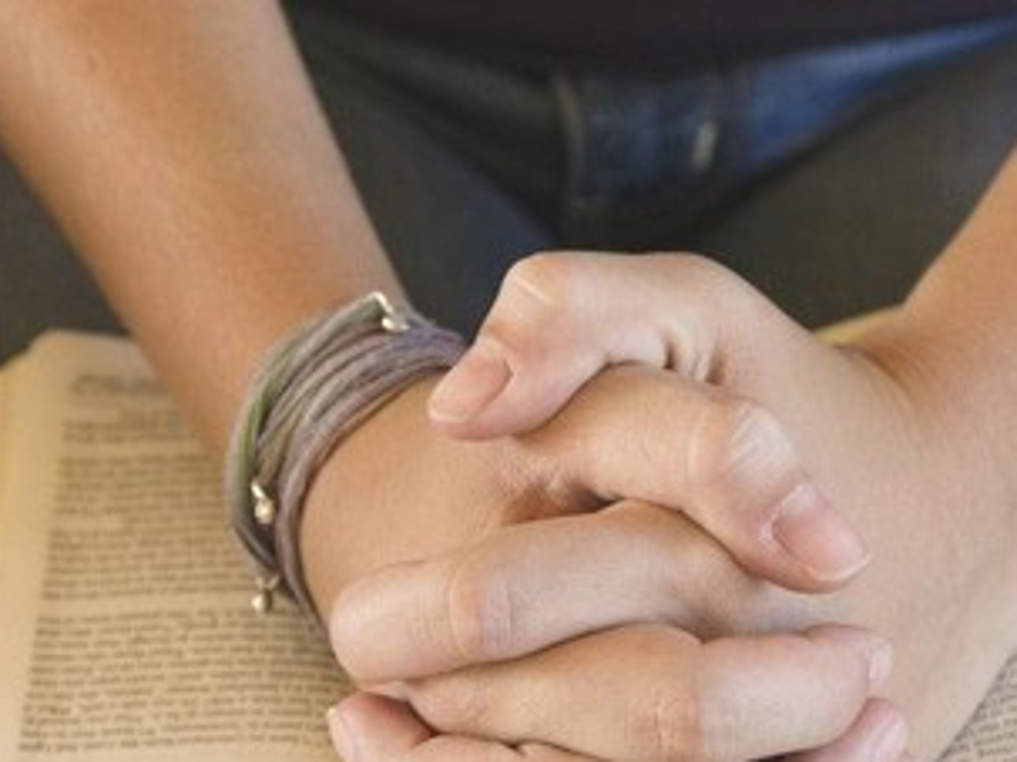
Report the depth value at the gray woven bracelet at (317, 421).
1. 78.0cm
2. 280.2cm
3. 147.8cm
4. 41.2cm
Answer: 1. 78.0cm
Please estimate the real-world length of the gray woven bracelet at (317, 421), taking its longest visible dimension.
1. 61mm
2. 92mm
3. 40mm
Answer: 1. 61mm
